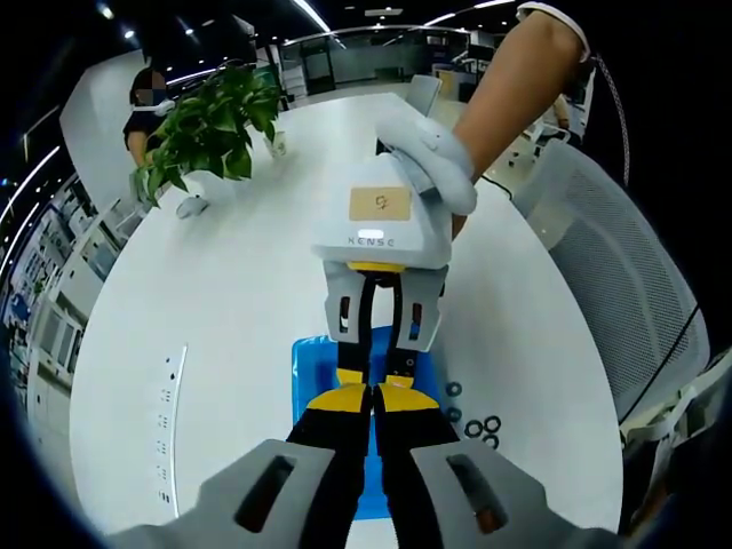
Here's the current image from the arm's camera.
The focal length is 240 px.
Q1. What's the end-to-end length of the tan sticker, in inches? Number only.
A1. 1.0

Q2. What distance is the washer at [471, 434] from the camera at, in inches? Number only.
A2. 7.2

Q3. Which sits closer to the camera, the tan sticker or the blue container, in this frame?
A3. tan sticker

